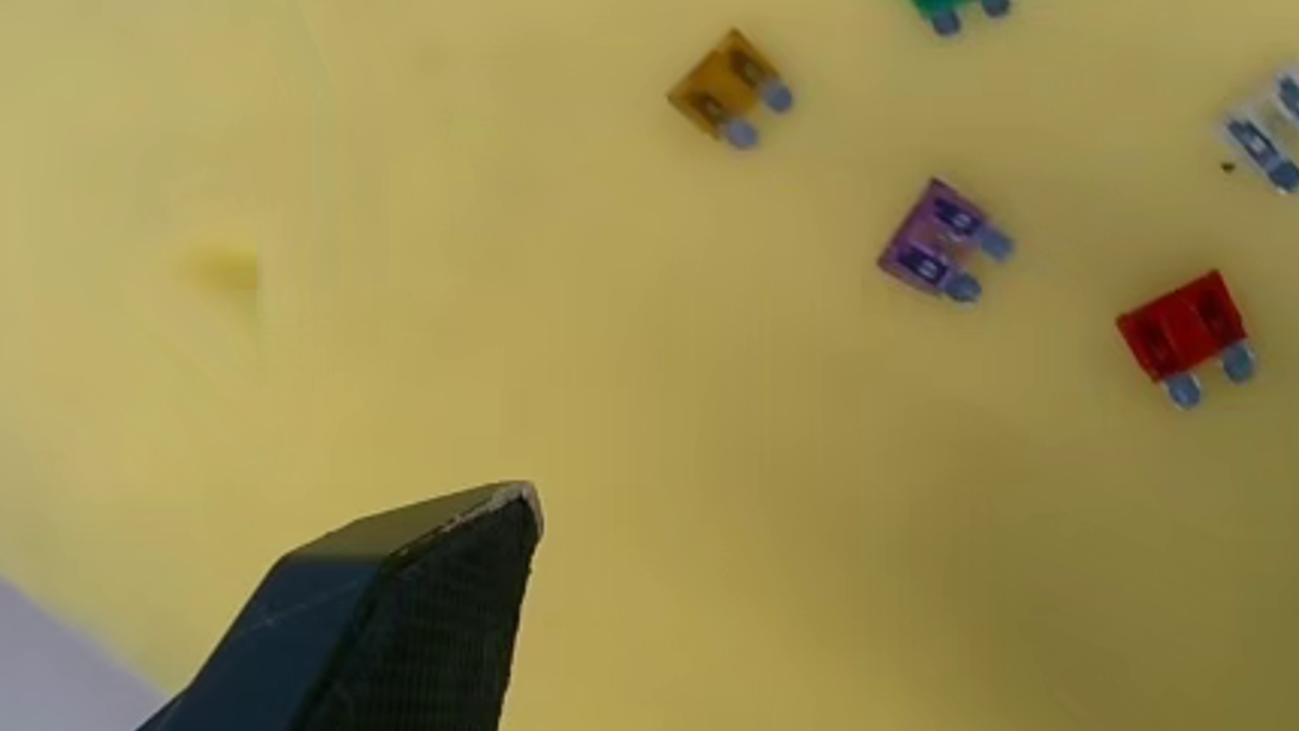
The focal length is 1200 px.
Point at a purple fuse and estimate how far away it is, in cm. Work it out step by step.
Pixel: (947, 225)
Edges: (920, 288), (977, 206)
Size in pixels = √((977 − 920)² + (288 − 206)²) = 100 px
Actual size ≈ 1.8 cm
Distance = focal length × actual size / size in pixels = 1200 × 1.8 / 100 = 21.6 cm
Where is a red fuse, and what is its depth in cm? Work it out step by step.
Pixel: (1188, 327)
Edges: (1145, 367), (1240, 320)
Size in pixels = √((1240 − 1145)² + (367 − 320)²) = 106 px
Actual size ≈ 1.7 cm
Distance = focal length × actual size / size in pixels = 1200 × 1.7 / 106 = 19.2 cm
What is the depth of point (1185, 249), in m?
0.200
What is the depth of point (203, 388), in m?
0.240
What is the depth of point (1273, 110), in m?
0.203
